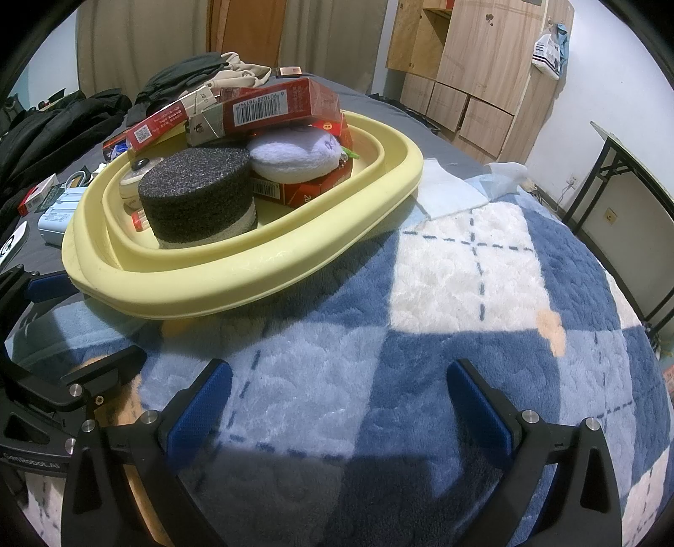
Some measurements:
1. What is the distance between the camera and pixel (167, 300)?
87 millimetres
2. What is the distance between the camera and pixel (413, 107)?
1756 millimetres
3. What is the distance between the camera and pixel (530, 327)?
126 millimetres
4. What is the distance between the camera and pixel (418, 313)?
134 millimetres
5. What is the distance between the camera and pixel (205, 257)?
109 millimetres
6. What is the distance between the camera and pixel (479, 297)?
140 millimetres
